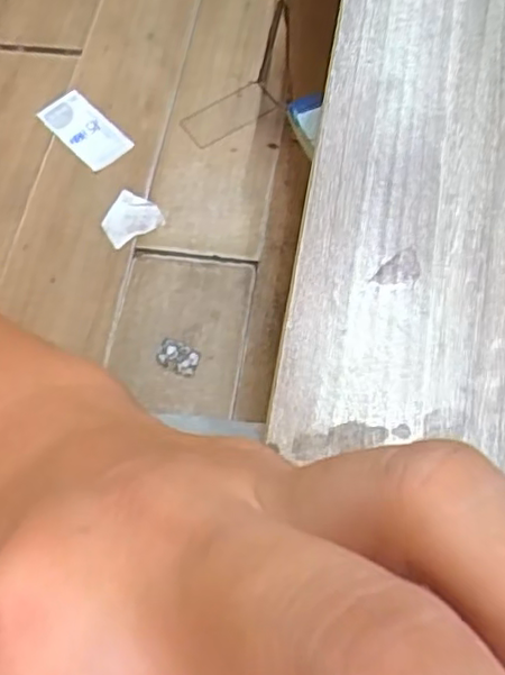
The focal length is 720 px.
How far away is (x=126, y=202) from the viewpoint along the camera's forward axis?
1.10 metres

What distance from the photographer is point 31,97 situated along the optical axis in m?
1.21

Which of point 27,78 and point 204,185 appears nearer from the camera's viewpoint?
point 204,185

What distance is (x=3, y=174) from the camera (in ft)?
3.72

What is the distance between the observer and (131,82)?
119.8 cm

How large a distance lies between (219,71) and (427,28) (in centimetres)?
97.3

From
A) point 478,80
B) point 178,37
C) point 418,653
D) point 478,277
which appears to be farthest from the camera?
point 178,37

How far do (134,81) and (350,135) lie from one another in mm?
1064

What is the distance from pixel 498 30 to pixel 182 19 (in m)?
1.17

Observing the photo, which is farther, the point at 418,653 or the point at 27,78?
the point at 27,78

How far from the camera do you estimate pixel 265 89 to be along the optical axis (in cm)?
109.1

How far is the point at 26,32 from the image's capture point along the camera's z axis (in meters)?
1.23

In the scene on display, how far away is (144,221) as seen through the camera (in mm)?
1071

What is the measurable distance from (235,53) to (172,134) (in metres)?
0.18

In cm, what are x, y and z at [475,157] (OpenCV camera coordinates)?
(7.0, -5.6, 22.4)

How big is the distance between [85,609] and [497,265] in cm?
15.2

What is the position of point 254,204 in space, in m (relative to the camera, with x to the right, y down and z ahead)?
(0.002, -0.199, 1.070)

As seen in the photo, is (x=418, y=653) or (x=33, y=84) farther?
(x=33, y=84)

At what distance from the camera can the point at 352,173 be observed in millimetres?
223

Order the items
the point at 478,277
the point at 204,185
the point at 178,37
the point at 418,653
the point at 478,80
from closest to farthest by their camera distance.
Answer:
the point at 418,653, the point at 478,277, the point at 478,80, the point at 204,185, the point at 178,37

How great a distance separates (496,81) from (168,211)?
899 millimetres

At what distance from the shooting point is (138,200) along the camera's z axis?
109.6 cm

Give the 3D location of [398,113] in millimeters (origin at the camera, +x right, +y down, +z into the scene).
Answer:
(48, -73, 232)
